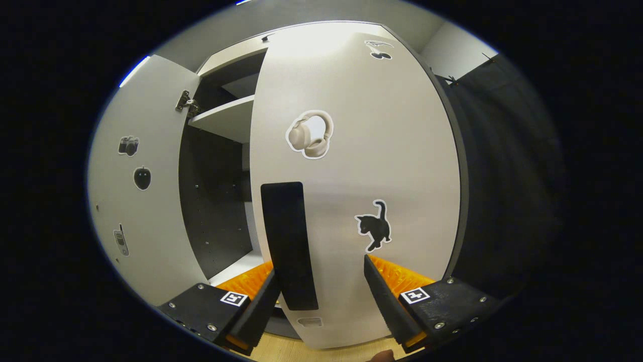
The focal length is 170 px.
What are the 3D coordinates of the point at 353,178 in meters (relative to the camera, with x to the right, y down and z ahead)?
(0.028, -0.006, 0.144)

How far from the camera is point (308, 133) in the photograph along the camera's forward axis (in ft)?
0.467

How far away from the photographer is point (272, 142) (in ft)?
0.470

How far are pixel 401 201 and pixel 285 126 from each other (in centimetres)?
14.2

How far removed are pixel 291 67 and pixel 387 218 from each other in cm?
22.9

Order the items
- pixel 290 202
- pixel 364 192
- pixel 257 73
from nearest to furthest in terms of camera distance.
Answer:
1. pixel 290 202
2. pixel 364 192
3. pixel 257 73

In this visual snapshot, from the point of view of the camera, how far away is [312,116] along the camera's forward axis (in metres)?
0.142

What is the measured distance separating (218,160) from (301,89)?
38.1 centimetres

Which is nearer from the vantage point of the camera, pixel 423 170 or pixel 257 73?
pixel 423 170

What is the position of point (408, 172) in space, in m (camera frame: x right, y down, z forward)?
(0.087, -0.015, 0.144)

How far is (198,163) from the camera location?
1.019 ft

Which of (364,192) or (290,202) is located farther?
(364,192)

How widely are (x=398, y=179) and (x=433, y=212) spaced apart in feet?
0.217

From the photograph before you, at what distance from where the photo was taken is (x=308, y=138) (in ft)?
0.467

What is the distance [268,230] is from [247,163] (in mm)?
477

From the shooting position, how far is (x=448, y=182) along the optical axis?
145 mm

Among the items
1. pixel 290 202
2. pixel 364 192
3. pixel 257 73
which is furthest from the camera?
pixel 257 73

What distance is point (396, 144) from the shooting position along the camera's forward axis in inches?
5.64

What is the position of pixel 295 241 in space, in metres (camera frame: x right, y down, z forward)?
(-0.021, 0.051, 0.118)

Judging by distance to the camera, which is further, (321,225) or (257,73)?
(257,73)

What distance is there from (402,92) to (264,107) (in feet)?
0.523

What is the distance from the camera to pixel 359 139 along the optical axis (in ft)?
0.470

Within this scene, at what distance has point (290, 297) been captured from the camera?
0.117 m
